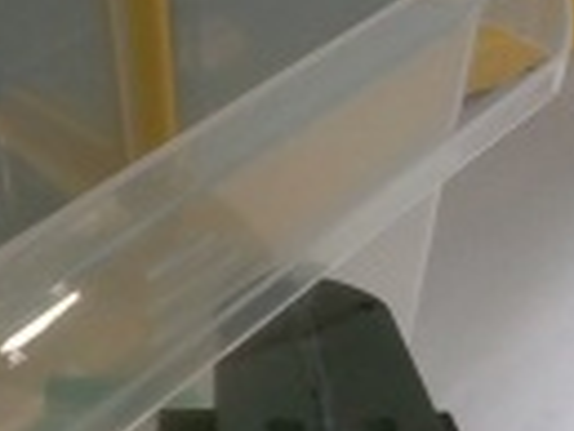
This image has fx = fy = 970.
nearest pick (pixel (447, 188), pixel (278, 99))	pixel (278, 99)
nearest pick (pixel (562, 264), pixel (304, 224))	pixel (304, 224)
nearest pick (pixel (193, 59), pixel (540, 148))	pixel (193, 59)
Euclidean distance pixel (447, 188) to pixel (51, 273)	18.0 centimetres
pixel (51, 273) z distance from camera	7.3 centimetres
